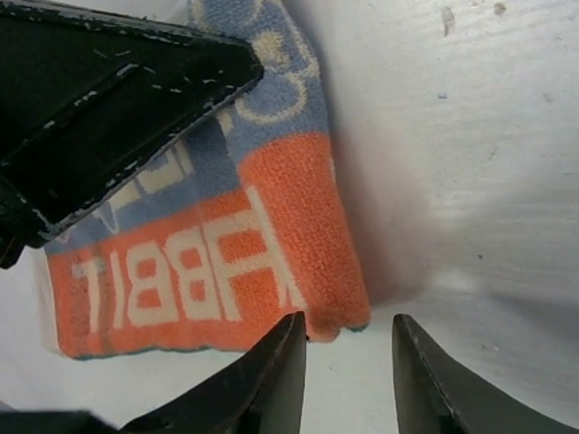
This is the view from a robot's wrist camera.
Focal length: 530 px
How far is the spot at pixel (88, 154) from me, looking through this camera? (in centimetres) 16.5 centimetres
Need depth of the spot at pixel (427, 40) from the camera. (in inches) 5.9 inches
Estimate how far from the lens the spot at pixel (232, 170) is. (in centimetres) 19.7 centimetres
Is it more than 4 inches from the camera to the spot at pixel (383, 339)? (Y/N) Y
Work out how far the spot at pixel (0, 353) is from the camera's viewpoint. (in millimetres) 552 millimetres
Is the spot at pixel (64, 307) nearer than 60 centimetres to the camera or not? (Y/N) Y
